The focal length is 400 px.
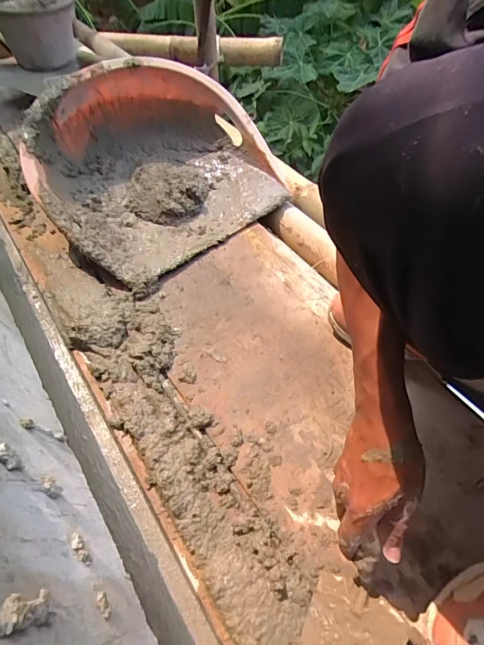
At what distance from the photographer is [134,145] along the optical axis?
86.7cm

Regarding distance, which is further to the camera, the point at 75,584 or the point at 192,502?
the point at 192,502

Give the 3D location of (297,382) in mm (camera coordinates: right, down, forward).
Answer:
(81, 88, 579)

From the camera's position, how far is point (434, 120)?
0.529 ft

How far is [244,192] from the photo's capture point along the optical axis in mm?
804

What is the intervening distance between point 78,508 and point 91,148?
747 mm

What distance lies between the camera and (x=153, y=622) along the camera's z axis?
0.407 meters

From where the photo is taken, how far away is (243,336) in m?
0.622

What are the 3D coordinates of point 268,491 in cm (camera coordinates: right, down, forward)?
(3.3, 21.0, 49.6)

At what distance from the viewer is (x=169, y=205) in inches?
30.14

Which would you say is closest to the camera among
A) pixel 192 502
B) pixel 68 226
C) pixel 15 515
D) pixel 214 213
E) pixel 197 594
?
pixel 15 515

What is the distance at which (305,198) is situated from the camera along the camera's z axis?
0.830 meters

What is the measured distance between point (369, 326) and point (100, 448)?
0.369m

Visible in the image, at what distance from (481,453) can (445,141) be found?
1.593 ft

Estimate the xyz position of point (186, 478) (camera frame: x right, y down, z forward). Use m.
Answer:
(-0.070, 0.197, 0.502)

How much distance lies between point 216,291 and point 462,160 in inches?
21.21

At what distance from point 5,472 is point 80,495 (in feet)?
0.321

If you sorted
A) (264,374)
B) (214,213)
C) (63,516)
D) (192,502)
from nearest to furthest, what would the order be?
(63,516)
(192,502)
(264,374)
(214,213)

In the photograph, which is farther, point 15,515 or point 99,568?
point 99,568

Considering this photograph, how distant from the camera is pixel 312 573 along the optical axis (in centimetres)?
44.5

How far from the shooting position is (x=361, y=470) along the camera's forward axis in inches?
14.45

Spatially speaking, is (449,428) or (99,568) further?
(449,428)

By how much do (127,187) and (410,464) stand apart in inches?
28.14
